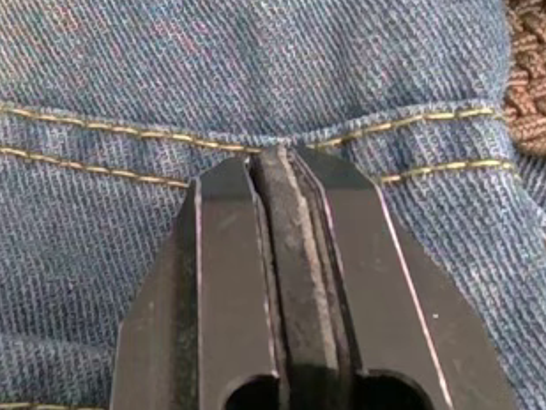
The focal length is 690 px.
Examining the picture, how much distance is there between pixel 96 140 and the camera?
10.0 centimetres

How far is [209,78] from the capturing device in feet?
0.35

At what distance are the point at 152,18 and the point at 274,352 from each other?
0.07 m

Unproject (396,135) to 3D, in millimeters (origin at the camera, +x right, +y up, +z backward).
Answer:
(17, 10, -101)

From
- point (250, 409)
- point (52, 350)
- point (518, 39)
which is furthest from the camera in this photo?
point (518, 39)

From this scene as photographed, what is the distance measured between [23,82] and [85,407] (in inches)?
1.96

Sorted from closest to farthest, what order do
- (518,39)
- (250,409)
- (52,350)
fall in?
(250,409) → (52,350) → (518,39)

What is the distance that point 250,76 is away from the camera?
10.6cm

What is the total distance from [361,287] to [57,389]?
40mm

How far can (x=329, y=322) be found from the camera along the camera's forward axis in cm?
6.3

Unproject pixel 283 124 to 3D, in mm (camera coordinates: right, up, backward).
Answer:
(1, 12, -104)

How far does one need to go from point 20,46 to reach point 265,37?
0.04m

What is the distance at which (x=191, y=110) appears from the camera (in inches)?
4.10

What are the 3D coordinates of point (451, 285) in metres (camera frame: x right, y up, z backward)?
(0.017, -0.008, -0.069)

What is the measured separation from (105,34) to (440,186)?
0.06 metres

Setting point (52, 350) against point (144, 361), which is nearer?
point (144, 361)

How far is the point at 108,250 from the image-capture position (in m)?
0.09

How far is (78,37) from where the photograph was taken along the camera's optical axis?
4.12 inches

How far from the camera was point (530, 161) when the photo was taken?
0.11 m

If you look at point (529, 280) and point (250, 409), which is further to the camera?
point (529, 280)

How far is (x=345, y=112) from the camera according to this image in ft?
0.34

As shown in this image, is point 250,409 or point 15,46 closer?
point 250,409

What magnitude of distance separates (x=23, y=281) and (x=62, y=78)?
0.03 metres
